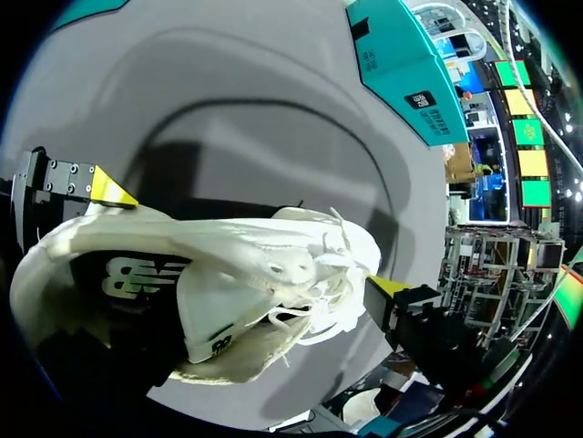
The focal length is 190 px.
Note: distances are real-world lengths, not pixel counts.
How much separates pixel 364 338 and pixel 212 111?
41.1 centimetres

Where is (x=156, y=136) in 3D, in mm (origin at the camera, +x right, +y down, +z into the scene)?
(-112, -59, 118)

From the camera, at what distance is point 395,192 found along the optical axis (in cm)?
31.9

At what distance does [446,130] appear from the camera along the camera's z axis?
0.341m

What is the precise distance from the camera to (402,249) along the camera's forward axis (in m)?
0.344

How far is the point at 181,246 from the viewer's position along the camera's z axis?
71 millimetres

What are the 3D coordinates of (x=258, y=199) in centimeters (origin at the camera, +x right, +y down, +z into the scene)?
(-3.3, -0.9, 17.2)

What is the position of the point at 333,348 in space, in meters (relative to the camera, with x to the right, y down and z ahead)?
(0.060, 0.214, 0.239)

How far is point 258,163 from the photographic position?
171 mm

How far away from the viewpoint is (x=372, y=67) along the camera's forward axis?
0.242 meters

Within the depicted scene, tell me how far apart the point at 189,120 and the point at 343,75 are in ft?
0.781

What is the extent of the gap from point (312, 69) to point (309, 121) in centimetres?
8.6

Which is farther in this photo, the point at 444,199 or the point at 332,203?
the point at 444,199

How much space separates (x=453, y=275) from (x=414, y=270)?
6.301ft

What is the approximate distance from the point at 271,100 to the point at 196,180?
111 millimetres

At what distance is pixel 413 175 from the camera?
0.373 meters

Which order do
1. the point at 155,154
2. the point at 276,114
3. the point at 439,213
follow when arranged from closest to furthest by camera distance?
1. the point at 155,154
2. the point at 276,114
3. the point at 439,213

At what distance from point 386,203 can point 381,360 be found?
41.7 cm

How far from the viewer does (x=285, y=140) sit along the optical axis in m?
0.187

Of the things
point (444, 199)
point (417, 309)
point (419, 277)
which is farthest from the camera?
point (444, 199)

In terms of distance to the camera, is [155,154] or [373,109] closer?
[155,154]

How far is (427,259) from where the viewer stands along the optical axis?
46.9 cm

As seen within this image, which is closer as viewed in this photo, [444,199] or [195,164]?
[195,164]
